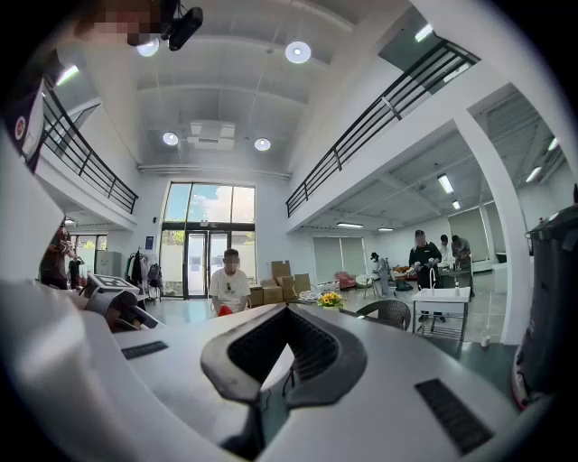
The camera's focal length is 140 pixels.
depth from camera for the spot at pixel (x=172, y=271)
3.61 m
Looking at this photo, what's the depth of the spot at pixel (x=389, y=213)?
4.03 m
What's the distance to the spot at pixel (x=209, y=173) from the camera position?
4.40 m
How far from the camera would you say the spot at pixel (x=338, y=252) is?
5.81 m
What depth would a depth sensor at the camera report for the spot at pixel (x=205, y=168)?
4.08 m
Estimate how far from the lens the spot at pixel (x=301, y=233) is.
5.31 m
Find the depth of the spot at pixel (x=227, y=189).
4.78 m
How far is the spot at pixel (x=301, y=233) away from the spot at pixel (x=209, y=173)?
4.17 m
